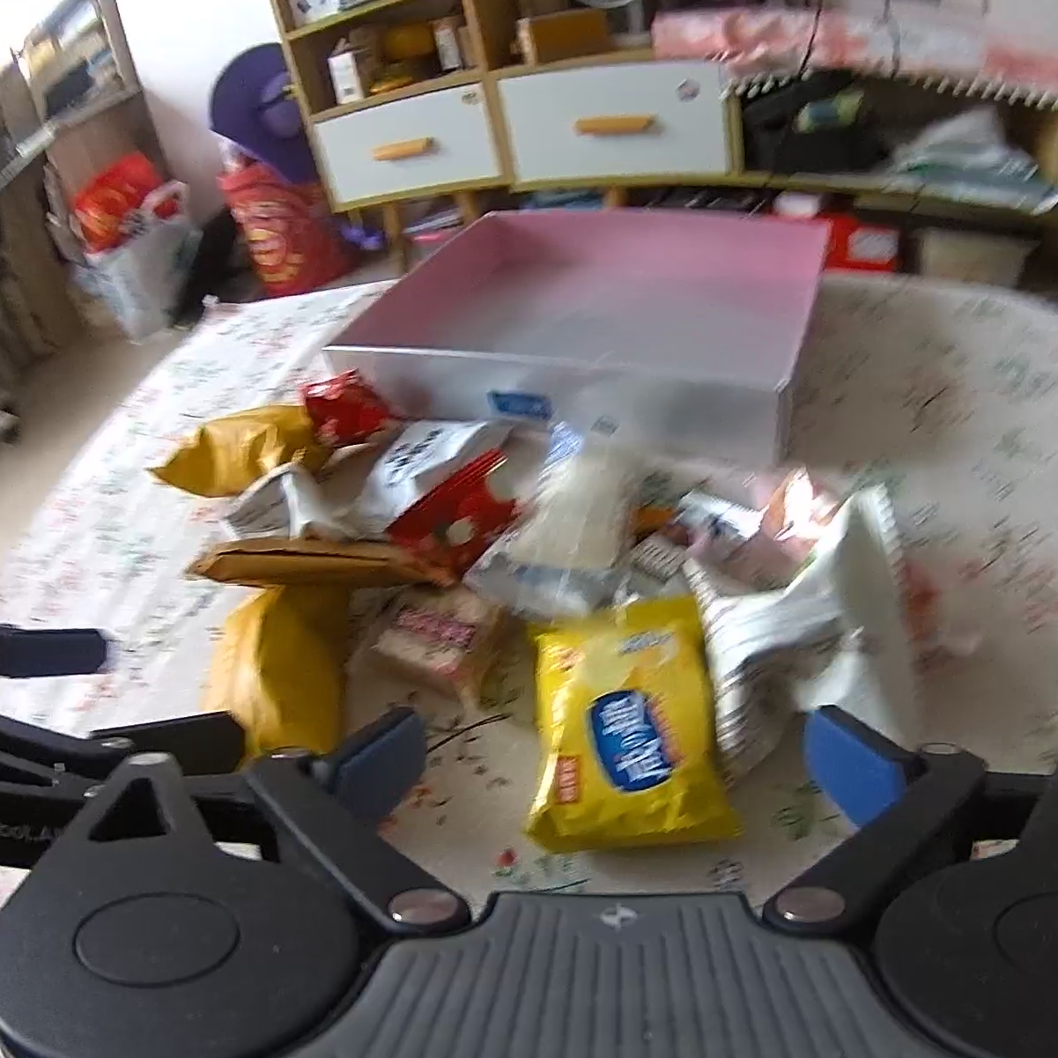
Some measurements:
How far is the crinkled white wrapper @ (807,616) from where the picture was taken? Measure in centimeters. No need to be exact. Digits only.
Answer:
17
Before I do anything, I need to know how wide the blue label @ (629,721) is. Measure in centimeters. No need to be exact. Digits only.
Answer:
2
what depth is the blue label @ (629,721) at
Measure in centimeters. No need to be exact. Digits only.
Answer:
19
